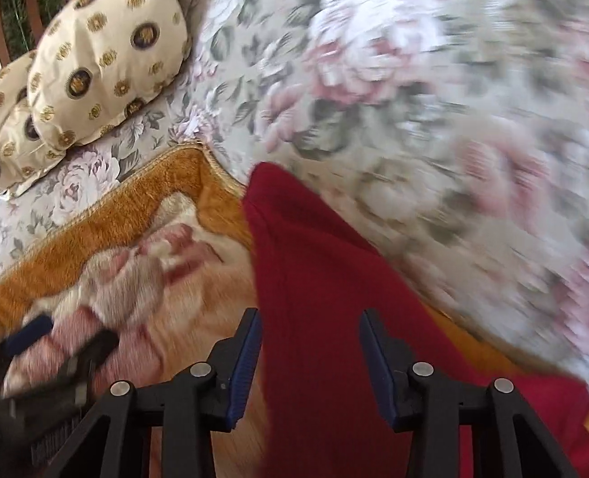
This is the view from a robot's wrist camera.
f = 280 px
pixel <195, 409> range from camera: 5.7 centimeters
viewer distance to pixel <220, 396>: 6.5 centimeters
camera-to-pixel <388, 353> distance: 7.9 centimeters
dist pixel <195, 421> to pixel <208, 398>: 1.2 centimeters
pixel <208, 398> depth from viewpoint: 6.5 centimeters
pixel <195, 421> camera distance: 5.3 centimeters
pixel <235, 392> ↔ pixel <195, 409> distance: 1.5 centimeters
